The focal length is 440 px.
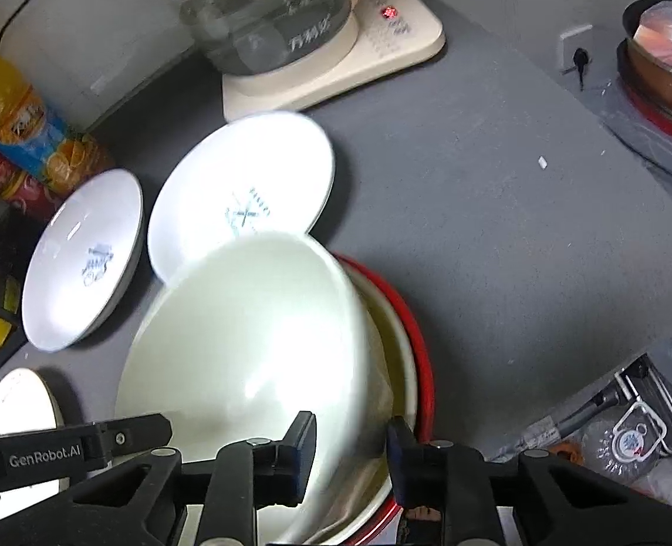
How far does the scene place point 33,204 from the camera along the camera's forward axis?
445 mm

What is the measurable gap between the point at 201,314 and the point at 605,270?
237 millimetres

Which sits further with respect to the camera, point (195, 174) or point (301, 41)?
point (195, 174)

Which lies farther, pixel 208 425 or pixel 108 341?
pixel 108 341

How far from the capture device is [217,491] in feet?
0.230

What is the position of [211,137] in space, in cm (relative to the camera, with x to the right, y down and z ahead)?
(-11.3, -12.5, 37.4)

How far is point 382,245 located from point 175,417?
17.8 cm

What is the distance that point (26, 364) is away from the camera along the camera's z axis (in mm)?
413

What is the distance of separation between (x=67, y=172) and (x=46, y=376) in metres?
0.226

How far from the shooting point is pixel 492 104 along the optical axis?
0.322 m

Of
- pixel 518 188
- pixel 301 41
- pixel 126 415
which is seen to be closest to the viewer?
pixel 126 415

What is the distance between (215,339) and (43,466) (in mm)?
100

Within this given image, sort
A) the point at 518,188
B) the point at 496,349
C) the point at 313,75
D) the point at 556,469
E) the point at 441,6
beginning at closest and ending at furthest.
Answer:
the point at 556,469
the point at 496,349
the point at 518,188
the point at 313,75
the point at 441,6

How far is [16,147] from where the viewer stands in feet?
1.186

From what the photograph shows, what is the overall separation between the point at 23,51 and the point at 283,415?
497 mm

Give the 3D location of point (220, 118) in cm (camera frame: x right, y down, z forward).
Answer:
(-12.3, -16.6, 43.7)

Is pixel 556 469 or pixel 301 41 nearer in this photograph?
pixel 556 469

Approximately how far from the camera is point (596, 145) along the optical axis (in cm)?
27.5

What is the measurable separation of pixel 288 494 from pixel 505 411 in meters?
0.176

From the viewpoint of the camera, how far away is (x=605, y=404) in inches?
25.58

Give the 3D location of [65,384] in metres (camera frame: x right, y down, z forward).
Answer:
(-0.274, 0.104, 0.369)

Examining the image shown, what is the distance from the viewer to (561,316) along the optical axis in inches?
9.33

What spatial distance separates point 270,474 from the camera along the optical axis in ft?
0.296
